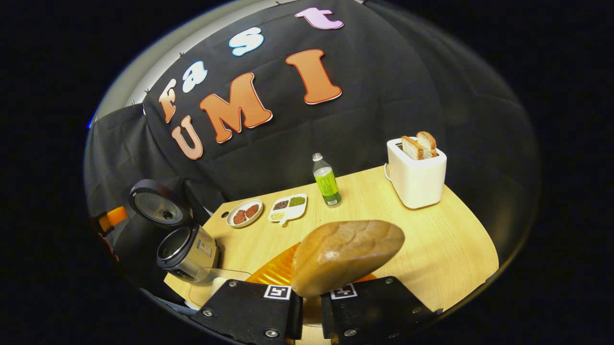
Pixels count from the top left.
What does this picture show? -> A gripper holds a piece of bread over a wooden table set with a toaster, a bottle, dishes of food and an open-lidded appliance.
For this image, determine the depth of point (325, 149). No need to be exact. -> The camera is 67 centimeters from point (325, 149).
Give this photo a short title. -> Gripper holding bread above a table
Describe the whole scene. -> Through a round fisheye view, a black gripper with square markers holds a brown piece of bread above a light wooden table. On the table are a white toaster with bread slices in it, a bottle with a green label, a divided dish, a plate of reddish food and an appliance with its lid open. Behind it hangs a black cloth with colourful letters reading "Fast UMI".
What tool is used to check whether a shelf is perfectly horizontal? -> A spirit level
